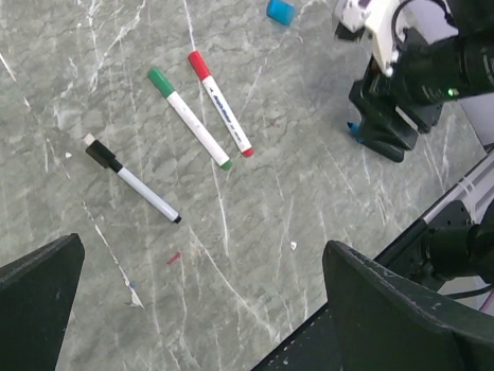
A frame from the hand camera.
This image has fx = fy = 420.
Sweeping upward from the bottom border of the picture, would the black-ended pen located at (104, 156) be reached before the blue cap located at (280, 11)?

yes

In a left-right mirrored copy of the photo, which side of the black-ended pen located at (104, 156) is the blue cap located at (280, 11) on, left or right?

left

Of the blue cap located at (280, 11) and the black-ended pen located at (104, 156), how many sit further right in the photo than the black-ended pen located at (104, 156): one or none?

one

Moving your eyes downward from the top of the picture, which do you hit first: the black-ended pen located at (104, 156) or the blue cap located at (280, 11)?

the blue cap

